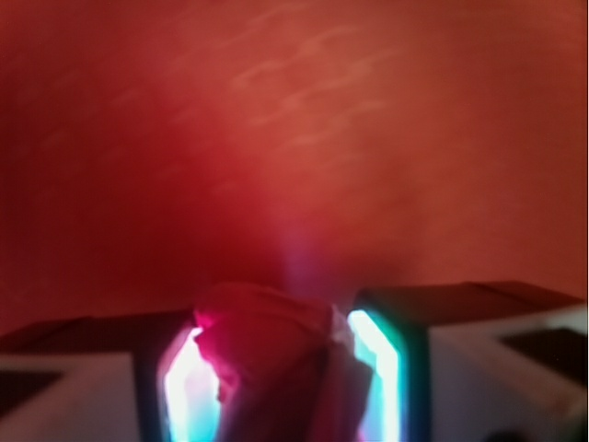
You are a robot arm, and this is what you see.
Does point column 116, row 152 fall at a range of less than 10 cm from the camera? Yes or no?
yes
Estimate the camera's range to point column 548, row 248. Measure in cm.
11.3 cm
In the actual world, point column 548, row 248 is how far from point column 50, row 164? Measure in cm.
17.4 cm
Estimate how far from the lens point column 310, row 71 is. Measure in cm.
8.2 cm
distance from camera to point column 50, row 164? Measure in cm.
7.7 cm
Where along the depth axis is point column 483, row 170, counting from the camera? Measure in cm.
9.8 cm
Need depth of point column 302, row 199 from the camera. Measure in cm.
9.1 cm
